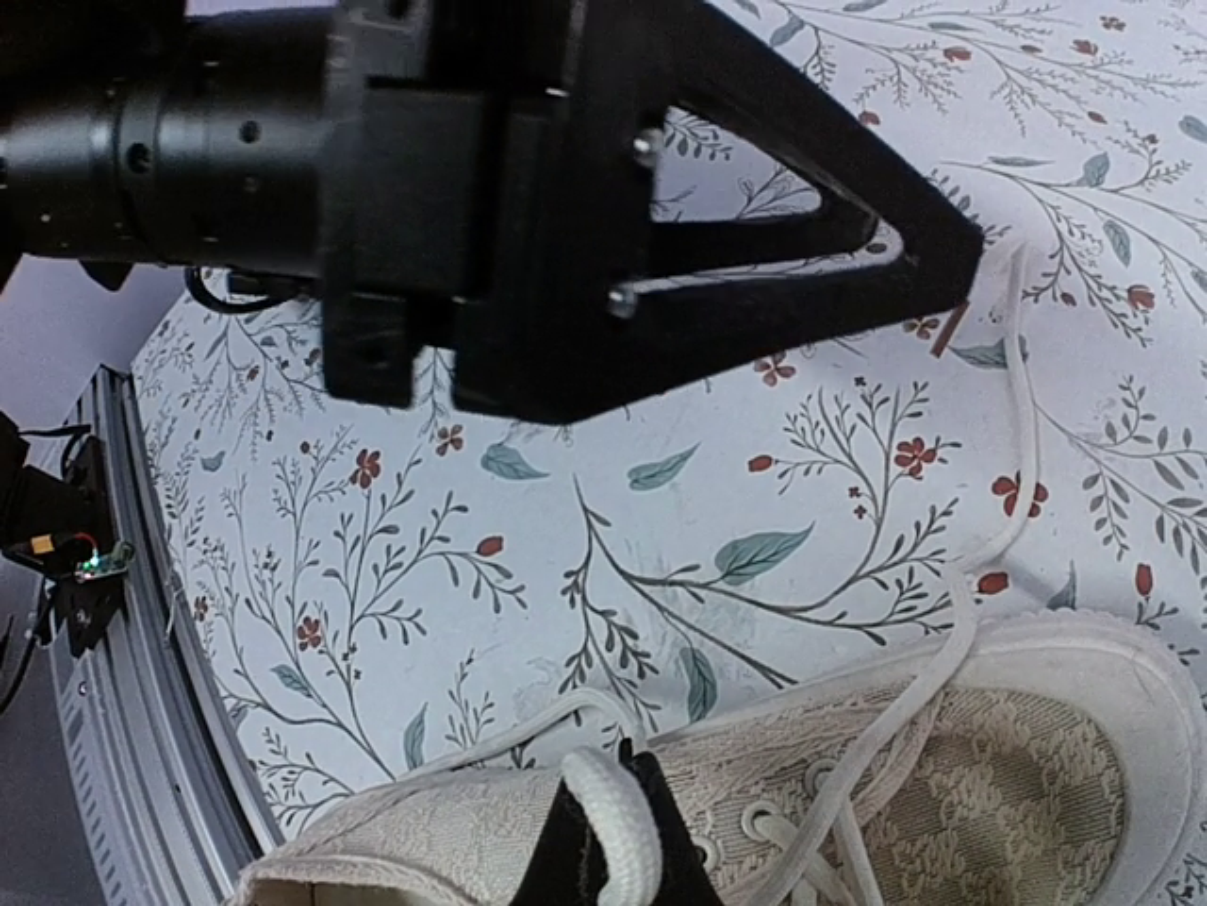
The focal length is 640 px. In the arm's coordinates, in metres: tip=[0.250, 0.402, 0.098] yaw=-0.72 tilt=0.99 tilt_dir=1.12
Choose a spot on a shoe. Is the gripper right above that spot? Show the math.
Shoe: at (1045, 784)
Going straight down, the gripper lands at: (681, 774)
Gap right in the picture ≈ 0.078 m
Gap up in the picture ≈ -0.014 m
Picture right, in the arm's axes = (cos(yaw), sin(yaw)) = (cos(-0.72), sin(-0.72)) = (0.752, -0.659)
Picture up, in the arm's axes = (-sin(yaw), cos(yaw)) = (0.659, 0.752)
Move = gap right * picture right + gap up * picture up = 0.078 * (0.752, -0.659) + (-0.014) * (0.659, 0.752) = (0.049, -0.062) m
New position = tip + move = (0.250, 0.402) + (0.049, -0.062) = (0.299, 0.340) m
Length of the move = sqrt(0.049^2 + (-0.062)^2) = 0.079 m
Lined up (within 0.02 m)? 0.079 >= 0.02, so no
